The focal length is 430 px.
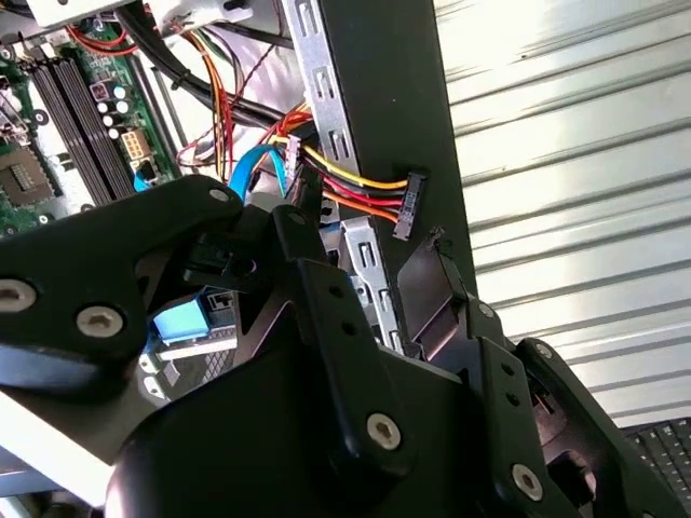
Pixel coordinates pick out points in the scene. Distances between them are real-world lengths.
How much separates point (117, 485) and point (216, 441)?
0.041 ft

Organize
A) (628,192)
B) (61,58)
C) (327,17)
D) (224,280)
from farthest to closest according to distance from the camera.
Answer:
(628,192) > (61,58) > (327,17) > (224,280)

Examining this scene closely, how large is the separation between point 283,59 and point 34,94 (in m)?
0.186

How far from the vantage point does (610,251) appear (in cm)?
35.6

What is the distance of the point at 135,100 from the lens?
311 mm

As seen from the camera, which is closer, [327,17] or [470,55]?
[327,17]

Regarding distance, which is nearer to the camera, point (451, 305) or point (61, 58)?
point (451, 305)

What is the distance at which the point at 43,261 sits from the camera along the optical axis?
6.7 centimetres

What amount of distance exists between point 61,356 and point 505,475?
0.229 ft

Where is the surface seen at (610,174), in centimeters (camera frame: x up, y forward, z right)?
(6.4, 32.9, 20.7)

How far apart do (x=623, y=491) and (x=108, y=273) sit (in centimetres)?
10.4

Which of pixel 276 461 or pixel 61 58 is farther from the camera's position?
pixel 61 58

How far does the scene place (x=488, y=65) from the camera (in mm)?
303

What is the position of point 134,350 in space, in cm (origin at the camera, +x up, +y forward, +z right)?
(-1.4, 6.4, -3.1)

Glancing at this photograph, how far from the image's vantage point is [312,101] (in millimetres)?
160

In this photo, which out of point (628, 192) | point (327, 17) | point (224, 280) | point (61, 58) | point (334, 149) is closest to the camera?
point (224, 280)

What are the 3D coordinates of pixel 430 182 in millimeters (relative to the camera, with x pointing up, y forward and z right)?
(28, 165, 33)

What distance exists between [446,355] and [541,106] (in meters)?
0.270

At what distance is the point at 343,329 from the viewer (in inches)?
3.21

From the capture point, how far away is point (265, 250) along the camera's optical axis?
0.110 m

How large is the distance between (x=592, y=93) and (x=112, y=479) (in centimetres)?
35.9

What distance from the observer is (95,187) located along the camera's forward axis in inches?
13.15

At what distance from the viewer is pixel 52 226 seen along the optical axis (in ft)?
0.242
